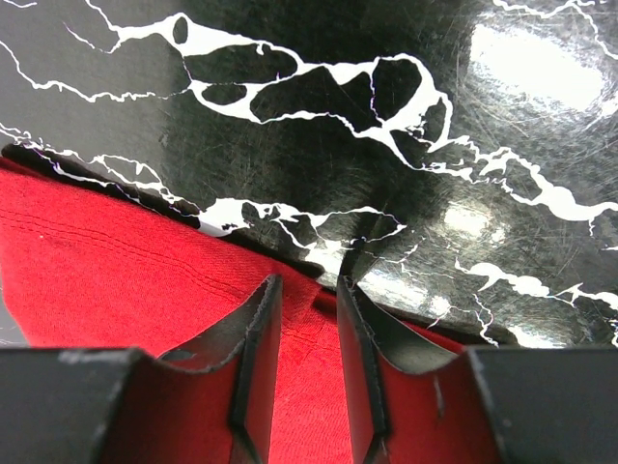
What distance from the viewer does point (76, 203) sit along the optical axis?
0.483 ft

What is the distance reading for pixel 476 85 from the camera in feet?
0.324

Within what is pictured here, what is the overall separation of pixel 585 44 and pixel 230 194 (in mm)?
110

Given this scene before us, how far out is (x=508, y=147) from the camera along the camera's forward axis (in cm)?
10.6

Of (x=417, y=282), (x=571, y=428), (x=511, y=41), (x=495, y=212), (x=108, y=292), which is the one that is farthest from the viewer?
(x=108, y=292)

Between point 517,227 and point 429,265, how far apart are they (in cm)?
3.1

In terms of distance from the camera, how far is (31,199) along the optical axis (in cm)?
14.6

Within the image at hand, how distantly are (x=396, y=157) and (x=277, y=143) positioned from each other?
0.038 m

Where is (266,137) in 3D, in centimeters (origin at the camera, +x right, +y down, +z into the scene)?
(-1.5, -3.1, 12.0)

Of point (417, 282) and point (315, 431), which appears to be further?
point (315, 431)

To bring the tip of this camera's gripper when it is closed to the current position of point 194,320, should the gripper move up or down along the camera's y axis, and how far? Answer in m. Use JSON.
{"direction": "down", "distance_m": 0.019}

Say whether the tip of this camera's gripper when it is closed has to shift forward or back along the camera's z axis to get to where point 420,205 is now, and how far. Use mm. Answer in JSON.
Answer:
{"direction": "back", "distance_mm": 26}

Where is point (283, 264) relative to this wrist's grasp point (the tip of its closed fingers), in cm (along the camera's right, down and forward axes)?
(-1.0, -0.8, 0.2)

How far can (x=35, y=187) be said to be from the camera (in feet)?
0.474

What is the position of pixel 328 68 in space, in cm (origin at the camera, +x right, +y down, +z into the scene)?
(0.4, -4.6, 10.4)

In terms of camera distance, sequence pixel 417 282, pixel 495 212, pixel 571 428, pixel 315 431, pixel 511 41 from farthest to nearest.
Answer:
pixel 315 431 > pixel 417 282 > pixel 495 212 > pixel 511 41 > pixel 571 428

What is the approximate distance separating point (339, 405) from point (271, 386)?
98 mm

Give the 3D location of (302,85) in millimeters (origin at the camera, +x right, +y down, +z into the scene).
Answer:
(-3, -43, 108)

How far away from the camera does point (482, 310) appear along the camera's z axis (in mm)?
145

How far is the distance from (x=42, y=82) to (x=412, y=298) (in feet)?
0.497

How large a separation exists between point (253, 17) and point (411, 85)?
4.6 cm

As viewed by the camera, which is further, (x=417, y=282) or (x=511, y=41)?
(x=417, y=282)

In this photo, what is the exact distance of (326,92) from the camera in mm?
108

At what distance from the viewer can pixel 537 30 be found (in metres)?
0.089

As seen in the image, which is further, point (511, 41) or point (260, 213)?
point (260, 213)

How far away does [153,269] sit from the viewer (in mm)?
157

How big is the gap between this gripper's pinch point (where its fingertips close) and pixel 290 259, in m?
0.012
